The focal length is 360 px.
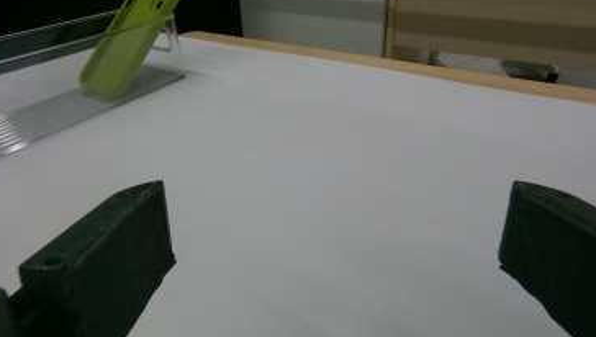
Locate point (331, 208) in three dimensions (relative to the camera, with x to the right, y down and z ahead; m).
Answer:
(0.022, 0.026, 0.231)

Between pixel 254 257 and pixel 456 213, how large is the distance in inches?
4.96

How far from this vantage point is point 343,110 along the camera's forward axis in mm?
342

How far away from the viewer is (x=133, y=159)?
0.296 m

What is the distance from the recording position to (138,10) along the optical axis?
42.7cm

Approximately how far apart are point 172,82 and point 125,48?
7.0cm

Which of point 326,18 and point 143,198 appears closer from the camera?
point 143,198

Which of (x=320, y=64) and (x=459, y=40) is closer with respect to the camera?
(x=320, y=64)

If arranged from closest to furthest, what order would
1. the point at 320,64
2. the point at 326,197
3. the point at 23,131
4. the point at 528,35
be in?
1. the point at 326,197
2. the point at 23,131
3. the point at 320,64
4. the point at 528,35

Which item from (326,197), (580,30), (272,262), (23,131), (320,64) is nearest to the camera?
(272,262)

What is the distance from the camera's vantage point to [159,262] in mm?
84

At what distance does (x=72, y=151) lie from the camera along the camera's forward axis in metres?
0.314

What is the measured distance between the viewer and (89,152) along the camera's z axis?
30.9 cm

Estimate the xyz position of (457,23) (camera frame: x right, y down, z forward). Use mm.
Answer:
(581, -527, 1283)

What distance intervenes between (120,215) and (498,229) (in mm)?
204

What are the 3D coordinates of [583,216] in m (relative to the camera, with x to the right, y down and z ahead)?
(0.058, 0.010, 0.071)

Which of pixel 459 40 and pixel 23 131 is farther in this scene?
pixel 459 40

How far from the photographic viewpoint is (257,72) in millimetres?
444

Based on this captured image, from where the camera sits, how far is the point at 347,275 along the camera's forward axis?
18.8 cm

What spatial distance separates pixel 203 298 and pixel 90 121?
0.870ft

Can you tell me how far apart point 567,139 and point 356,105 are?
0.575 feet

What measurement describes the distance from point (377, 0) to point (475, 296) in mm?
1423

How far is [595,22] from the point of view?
1.062 metres
